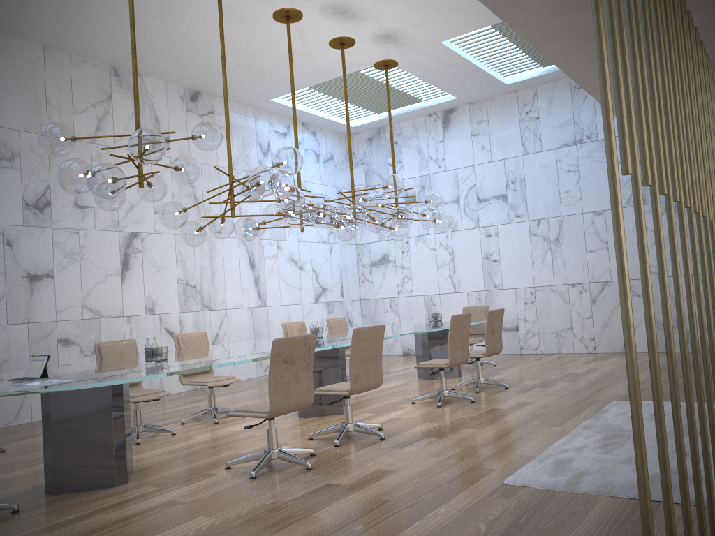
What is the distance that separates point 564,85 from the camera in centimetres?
1129

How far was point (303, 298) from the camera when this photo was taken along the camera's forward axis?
485 inches

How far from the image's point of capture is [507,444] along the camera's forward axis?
4925 millimetres

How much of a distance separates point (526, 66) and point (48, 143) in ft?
27.6

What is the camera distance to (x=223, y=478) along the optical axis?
14.9 ft

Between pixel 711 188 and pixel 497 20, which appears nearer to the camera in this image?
pixel 711 188

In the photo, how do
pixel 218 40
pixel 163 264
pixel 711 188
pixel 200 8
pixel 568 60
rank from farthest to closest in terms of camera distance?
pixel 163 264 > pixel 218 40 > pixel 200 8 > pixel 568 60 > pixel 711 188

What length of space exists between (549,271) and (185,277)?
6.49 m

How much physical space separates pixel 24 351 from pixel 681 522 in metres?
7.51

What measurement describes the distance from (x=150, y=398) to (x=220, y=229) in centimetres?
186

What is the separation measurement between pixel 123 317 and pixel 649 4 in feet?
27.6

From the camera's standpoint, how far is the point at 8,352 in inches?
302

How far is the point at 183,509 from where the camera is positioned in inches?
152

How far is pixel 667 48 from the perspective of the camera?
84.4 inches

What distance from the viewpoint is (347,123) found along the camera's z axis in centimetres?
796

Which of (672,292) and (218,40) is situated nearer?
(218,40)

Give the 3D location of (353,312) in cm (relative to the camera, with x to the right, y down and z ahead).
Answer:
(-8, 98, 1365)

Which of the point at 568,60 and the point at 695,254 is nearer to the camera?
the point at 695,254

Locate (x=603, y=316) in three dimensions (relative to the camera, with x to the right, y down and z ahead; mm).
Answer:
(4326, 853, 10883)

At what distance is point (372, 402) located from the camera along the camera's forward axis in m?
7.43

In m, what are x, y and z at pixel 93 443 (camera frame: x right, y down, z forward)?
(-1.91, 1.28, 4.50)

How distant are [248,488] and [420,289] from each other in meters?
9.09

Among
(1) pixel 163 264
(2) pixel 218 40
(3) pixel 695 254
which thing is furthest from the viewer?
(1) pixel 163 264
